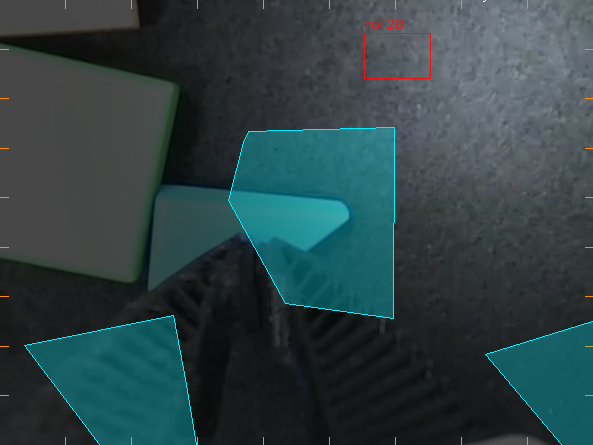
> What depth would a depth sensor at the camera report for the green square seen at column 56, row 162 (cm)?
12.0
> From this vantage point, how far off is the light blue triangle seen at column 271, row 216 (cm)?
12.6
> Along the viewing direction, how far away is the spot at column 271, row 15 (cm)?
12.5
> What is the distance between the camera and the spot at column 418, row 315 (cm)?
13.7
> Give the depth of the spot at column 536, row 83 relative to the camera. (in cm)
12.8
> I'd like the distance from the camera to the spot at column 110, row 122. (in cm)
11.9
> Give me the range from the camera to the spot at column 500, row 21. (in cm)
12.6
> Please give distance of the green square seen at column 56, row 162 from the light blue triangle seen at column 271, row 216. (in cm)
3.9
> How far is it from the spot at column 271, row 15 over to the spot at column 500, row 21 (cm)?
4.4
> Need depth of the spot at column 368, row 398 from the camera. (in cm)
9.2
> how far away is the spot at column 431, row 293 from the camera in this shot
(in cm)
13.6
